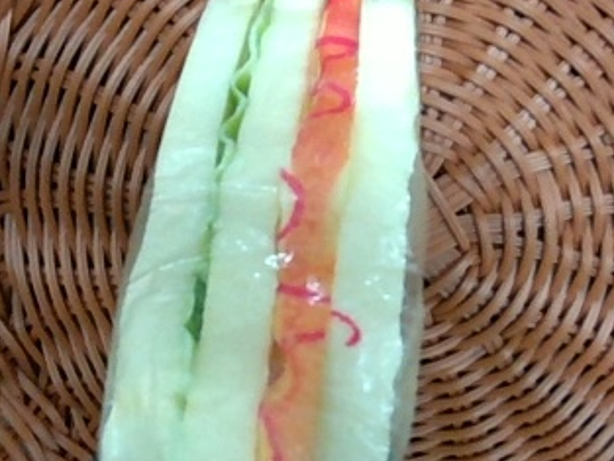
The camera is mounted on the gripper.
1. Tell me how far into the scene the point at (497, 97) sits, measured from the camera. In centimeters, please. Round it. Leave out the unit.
19
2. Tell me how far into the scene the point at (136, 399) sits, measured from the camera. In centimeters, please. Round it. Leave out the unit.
13
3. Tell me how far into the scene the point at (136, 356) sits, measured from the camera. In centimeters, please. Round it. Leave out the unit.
13
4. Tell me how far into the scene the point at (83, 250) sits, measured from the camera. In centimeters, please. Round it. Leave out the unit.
21
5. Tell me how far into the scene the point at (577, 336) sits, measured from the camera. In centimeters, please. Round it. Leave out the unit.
20
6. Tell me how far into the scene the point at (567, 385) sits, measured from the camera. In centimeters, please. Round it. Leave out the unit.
21
